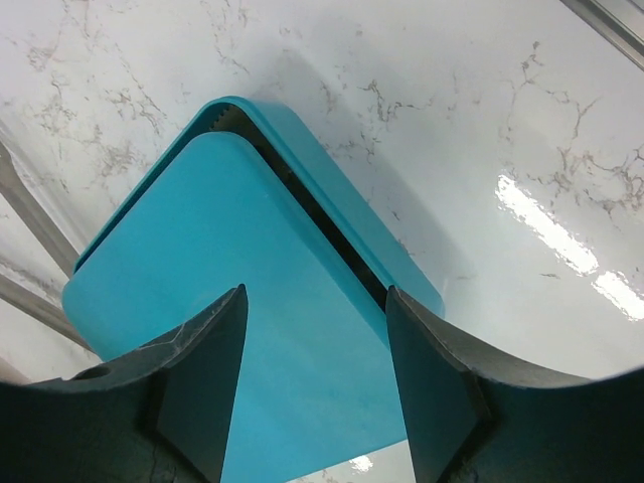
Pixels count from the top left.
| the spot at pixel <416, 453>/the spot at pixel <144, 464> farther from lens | the spot at pixel <416, 453> |
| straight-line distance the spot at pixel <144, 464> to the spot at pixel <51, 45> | 0.348 m |
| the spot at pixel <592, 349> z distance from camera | 0.221 m |
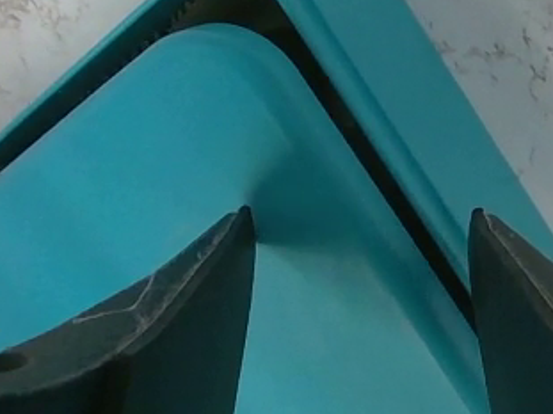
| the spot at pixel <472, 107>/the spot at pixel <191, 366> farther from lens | the spot at pixel <472, 107> |
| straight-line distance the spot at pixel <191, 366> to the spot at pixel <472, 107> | 0.126 m |
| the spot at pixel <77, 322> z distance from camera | 0.097 m |
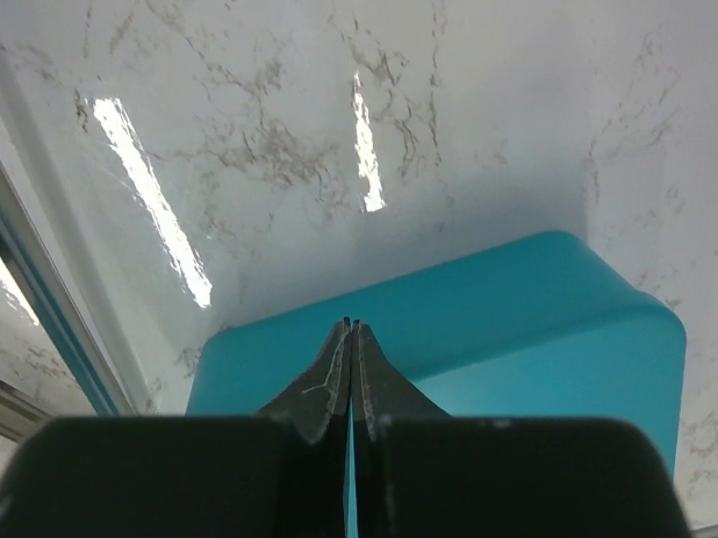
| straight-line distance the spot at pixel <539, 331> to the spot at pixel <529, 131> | 0.075 m |
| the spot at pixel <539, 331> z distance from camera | 0.147 m |
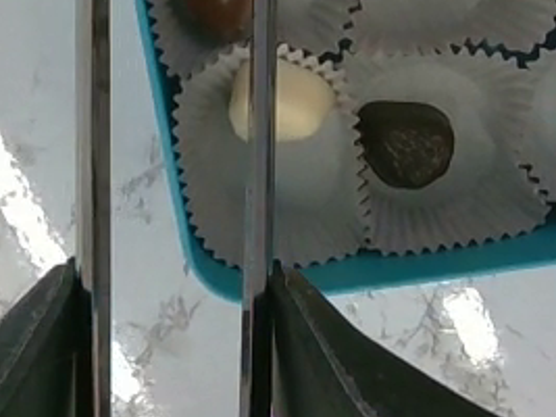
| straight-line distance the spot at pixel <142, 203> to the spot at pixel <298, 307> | 0.187 m |
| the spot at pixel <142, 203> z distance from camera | 0.299 m |
